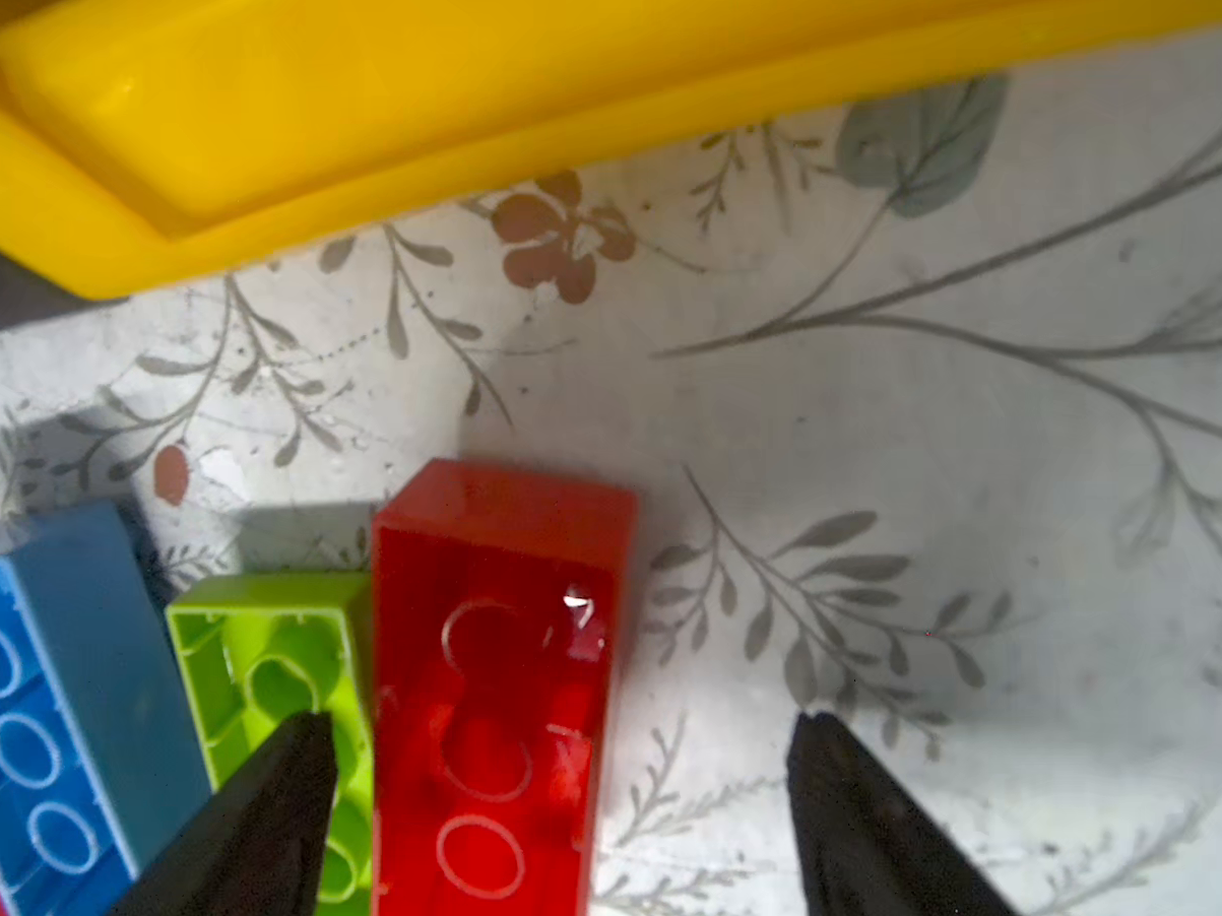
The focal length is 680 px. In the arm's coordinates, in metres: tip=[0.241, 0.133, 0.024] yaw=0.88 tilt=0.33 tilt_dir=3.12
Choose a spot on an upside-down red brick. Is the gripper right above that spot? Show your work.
Upside-down red brick: at (488, 694)
Where the gripper would land: (573, 753)
Error right in the picture ≈ -0.010 m
Error up in the picture ≈ 0.011 m
Picture right, in the arm's axes = (cos(yaw), sin(yaw)) = (cos(0.88), sin(0.88)) = (0.637, 0.771)
Picture up, in the arm's axes = (-sin(yaw), cos(yaw)) = (-0.771, 0.637)
Move = error right × picture right + error up × picture up = -0.010 × (0.637, 0.771) + 0.011 × (-0.771, 0.637) = (-0.015, -0.001) m
Target = tip + move = (0.241, 0.133) + (-0.015, -0.001) = (0.226, 0.132) m
Length of the move = √((-0.015)² + (-0.001)²) = 0.015 m
Lined up (within 0.02 m)? 0.015 < 0.02, so yes
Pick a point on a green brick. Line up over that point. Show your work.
Green brick: at (266, 653)
Where the gripper would land: (573, 753)
Error right in the picture ≈ -0.051 m
Error up in the picture ≈ 0.004 m
Picture right, in the arm's axes = (cos(yaw), sin(yaw)) = (cos(0.88), sin(0.88)) = (0.637, 0.771)
Picture up, in the arm's axes = (-sin(yaw), cos(yaw)) = (-0.771, 0.637)
Move = error right × picture right + error up × picture up = -0.051 × (0.637, 0.771) + 0.004 × (-0.771, 0.637) = (-0.036, -0.037) m
Target = tip + move = (0.241, 0.133) + (-0.036, -0.037) = (0.205, 0.096) m
Length of the move = √((-0.036)² + (-0.037)²) = 0.052 m
Lined up already (within 0.02 m)? 0.052 ≥ 0.02, so no
